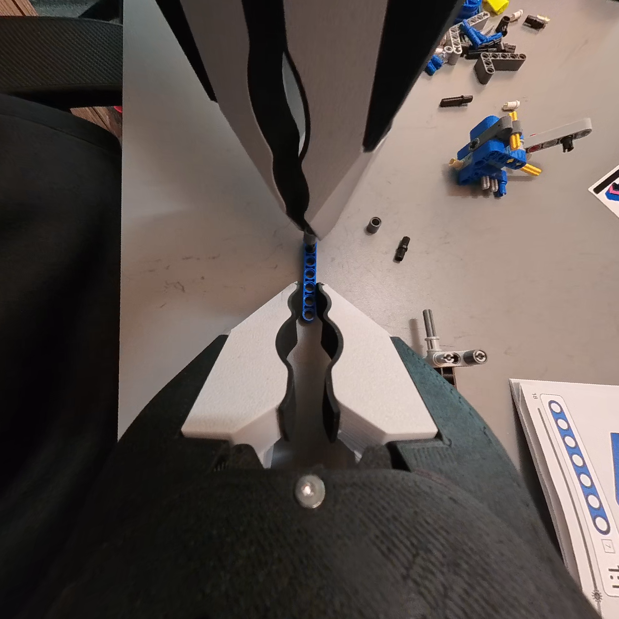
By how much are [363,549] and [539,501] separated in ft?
0.495

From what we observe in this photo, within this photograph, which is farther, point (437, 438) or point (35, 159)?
point (35, 159)

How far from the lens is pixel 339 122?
74 millimetres

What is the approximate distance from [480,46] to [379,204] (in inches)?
7.09

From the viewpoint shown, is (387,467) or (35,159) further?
(35,159)

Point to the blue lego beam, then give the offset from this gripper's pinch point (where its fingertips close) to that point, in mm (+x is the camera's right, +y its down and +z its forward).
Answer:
(309, 291), offset (0, 4, -5)

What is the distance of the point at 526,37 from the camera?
23.1 centimetres

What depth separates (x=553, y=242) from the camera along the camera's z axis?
175 millimetres

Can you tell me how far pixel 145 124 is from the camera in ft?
0.593

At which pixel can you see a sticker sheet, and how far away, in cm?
(608, 191), 19.0 cm

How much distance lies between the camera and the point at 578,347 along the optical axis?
15.6cm

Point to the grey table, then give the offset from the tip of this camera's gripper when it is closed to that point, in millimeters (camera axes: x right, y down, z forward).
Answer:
[201,217], offset (-69, -44, 11)

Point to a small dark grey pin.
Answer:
(309,238)

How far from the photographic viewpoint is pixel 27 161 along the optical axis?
150mm

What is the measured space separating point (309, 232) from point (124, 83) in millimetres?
189

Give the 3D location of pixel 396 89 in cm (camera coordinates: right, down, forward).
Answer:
(2.0, -5.2, 6.1)

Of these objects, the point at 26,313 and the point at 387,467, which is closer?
the point at 387,467

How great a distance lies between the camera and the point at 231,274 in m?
0.155

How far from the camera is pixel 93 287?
15.2cm

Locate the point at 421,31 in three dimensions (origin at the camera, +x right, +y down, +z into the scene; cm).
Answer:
(2.2, -5.5, 5.1)

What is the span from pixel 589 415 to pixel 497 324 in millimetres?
62
